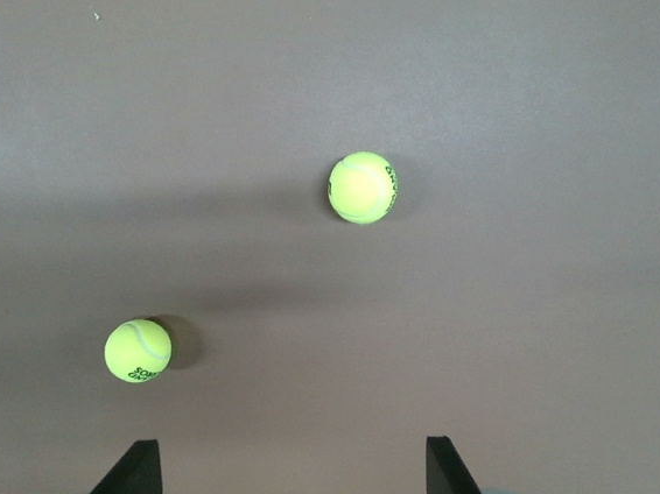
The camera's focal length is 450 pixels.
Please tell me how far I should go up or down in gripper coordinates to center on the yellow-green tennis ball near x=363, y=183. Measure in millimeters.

120 millimeters up

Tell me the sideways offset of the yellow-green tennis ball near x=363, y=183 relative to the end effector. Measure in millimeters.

50 millimeters right

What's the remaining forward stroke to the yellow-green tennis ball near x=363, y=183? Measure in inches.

roughly 10.4 inches

